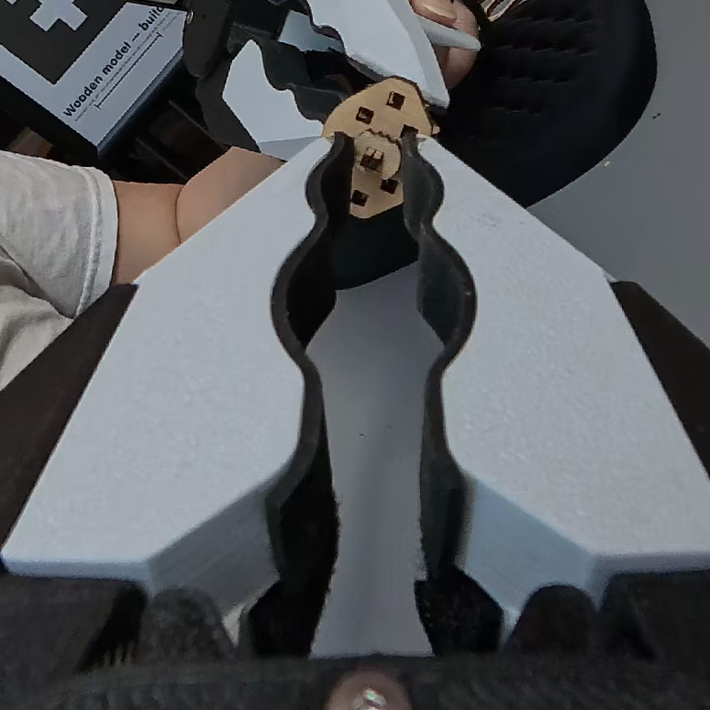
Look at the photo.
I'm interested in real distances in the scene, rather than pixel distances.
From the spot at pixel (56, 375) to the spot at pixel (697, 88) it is 0.229 metres.
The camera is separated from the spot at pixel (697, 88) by 0.232 metres.
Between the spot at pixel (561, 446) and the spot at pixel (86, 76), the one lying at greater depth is the spot at pixel (86, 76).
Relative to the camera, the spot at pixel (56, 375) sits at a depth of 0.086 metres.
